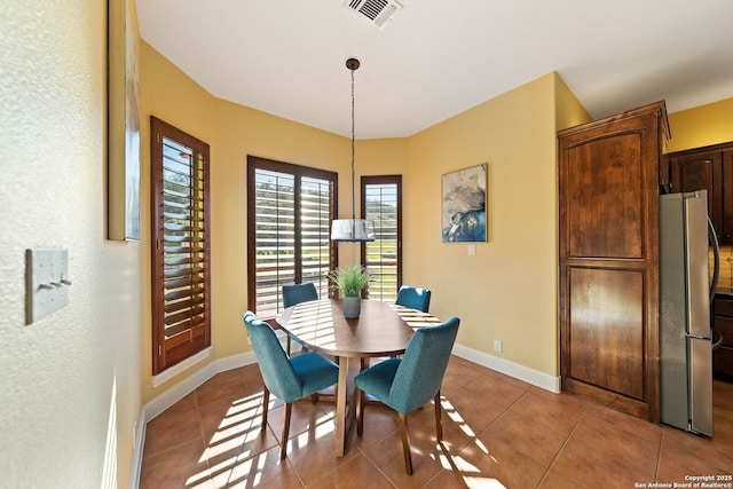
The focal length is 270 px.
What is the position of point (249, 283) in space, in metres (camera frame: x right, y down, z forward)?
(-1.35, 0.45, 3.10)

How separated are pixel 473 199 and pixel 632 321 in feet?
5.71

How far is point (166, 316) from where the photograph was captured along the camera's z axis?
7.51ft

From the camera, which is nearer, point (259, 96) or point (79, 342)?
point (79, 342)

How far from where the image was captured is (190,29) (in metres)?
2.00

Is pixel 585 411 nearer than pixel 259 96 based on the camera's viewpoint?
Yes

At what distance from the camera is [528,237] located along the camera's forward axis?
8.91ft

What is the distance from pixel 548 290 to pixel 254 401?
2891mm

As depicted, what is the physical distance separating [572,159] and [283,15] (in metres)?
2.65

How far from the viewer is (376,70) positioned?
2482 millimetres

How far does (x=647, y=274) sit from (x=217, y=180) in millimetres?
3975

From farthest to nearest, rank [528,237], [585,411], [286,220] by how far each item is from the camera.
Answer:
[286,220] → [528,237] → [585,411]

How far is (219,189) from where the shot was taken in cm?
289

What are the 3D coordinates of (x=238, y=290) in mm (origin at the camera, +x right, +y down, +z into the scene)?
(-1430, 513, 3018)

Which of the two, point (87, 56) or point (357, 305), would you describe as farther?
point (357, 305)

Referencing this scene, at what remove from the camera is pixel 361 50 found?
7.30ft

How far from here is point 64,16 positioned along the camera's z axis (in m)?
0.61

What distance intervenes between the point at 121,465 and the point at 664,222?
367 centimetres

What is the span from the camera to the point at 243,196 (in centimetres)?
306

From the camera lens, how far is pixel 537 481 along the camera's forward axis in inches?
62.1

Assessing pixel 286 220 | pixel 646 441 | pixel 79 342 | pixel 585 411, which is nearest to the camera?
pixel 79 342

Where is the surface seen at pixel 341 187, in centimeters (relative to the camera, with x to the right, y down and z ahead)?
(-35, -82, 388)

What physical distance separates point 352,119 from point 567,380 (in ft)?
11.8
